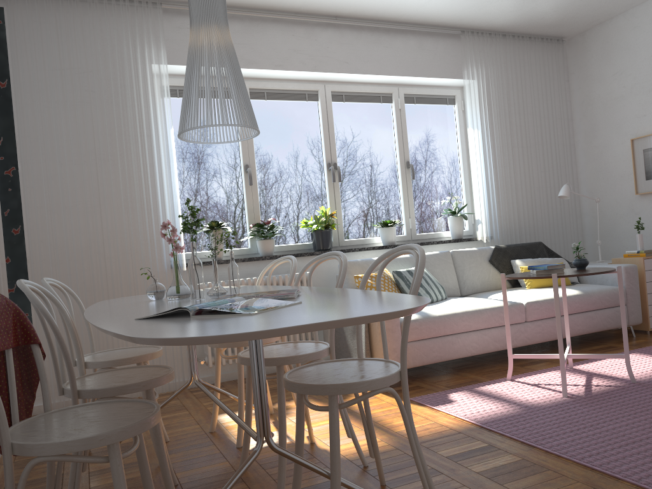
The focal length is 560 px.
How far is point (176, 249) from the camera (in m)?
2.398
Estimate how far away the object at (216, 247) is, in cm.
228.3
